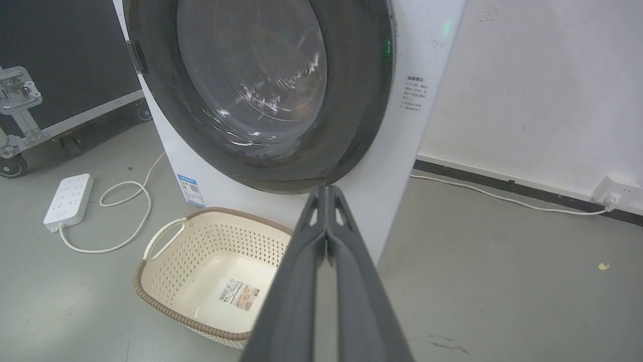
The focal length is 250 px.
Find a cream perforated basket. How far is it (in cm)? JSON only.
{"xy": [204, 279], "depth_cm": 60.7}
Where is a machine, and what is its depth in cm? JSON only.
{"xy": [291, 83], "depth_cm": 45.1}
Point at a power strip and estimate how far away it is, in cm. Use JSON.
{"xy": [66, 212], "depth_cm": 72.9}
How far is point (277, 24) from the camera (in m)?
0.394
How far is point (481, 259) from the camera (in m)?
0.689
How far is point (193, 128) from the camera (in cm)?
51.8
